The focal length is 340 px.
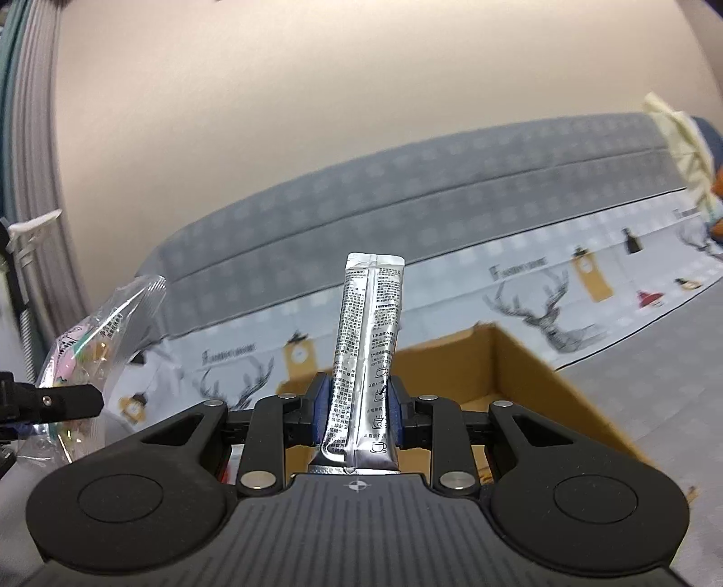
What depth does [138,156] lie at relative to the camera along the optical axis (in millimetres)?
812

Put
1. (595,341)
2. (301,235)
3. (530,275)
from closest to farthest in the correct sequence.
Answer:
(595,341), (530,275), (301,235)

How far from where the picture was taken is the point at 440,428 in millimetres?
77

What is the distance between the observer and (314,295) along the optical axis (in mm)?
661

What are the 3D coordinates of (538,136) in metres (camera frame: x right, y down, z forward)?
(0.416, -0.385, 0.633)

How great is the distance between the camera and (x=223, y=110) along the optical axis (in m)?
0.784

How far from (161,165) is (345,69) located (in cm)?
59.8

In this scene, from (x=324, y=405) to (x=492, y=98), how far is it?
37.06 inches

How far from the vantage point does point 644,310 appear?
0.482 meters

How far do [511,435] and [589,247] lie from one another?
28.21 inches

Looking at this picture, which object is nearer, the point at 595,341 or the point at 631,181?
the point at 595,341

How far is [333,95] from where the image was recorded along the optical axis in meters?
0.771

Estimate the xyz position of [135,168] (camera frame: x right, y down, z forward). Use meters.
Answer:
(-0.694, -0.417, 0.820)

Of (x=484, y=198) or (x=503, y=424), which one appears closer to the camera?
(x=503, y=424)

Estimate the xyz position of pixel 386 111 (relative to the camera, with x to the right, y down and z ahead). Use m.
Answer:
(0.070, -0.493, 0.773)

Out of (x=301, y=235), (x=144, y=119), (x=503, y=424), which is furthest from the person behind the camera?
(x=144, y=119)

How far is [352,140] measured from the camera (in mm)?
792

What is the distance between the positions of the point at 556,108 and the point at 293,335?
0.931m

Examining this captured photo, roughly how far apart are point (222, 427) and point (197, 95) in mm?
1042

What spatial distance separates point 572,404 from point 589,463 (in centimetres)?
21.1

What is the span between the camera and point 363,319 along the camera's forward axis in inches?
4.97

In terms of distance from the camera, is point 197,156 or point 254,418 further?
point 197,156

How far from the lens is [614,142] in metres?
0.611
